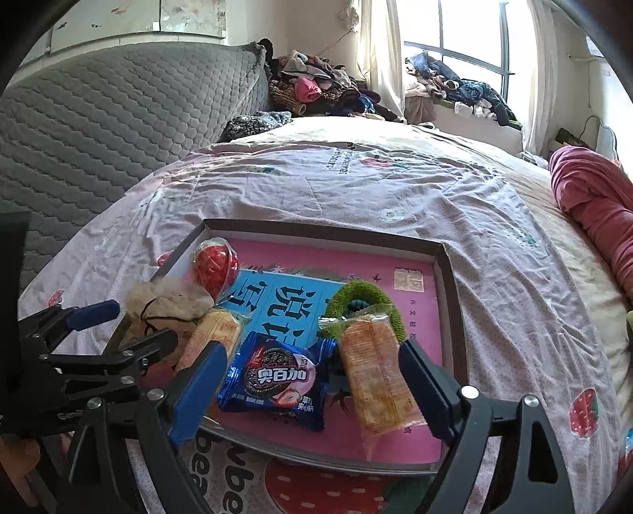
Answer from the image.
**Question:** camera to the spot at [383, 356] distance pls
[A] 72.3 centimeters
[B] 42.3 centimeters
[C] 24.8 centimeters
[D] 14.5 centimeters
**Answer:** D

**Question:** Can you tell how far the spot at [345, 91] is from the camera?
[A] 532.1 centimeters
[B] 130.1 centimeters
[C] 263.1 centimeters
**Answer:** B

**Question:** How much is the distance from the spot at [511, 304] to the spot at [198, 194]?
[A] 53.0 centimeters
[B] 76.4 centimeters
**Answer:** A

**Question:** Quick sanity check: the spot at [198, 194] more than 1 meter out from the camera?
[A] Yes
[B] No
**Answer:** B

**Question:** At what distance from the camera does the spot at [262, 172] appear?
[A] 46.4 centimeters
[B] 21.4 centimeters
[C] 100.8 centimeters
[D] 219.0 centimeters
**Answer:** A

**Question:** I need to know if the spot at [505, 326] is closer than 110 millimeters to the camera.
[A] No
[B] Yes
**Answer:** A

